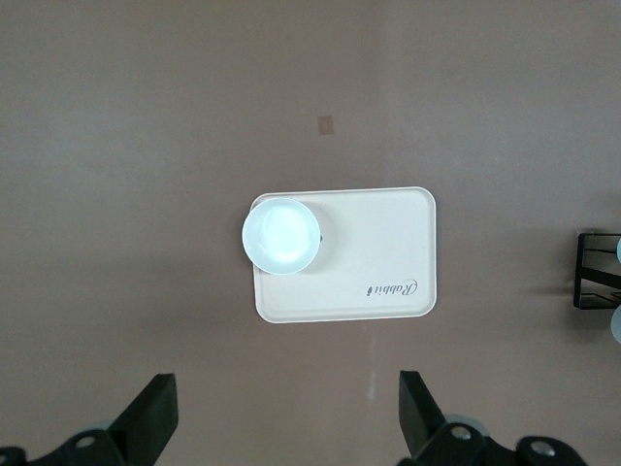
<question>The point at (476, 35) is how far from the camera, in cm? No need to be exact. Tell me briefly.</question>
<answer>59 cm.</answer>
<question>The point at (259, 283) is how far from the camera, in cm? No need to be exact. Tell me briefly.</question>
<answer>63 cm.</answer>
<question>The point at (54, 361) is how far from the camera, in cm? No need to be exact. Tell me briefly.</question>
<answer>65 cm.</answer>
<question>The point at (408, 316) is how far from the camera, in cm? No need to be exact. Tell me briefly.</question>
<answer>64 cm.</answer>
<question>The point at (309, 81) is how far from the camera, in cm? No need to be exact. Tell me briefly.</question>
<answer>60 cm.</answer>
<question>The point at (496, 253) is how far from the camera, in cm? No need to be exact. Tell me briefly.</question>
<answer>63 cm.</answer>
<question>Any idea how far the point at (408, 316) is from the point at (476, 35), in cm? No need to be exact. Tell me briefly.</question>
<answer>Close to 47 cm.</answer>
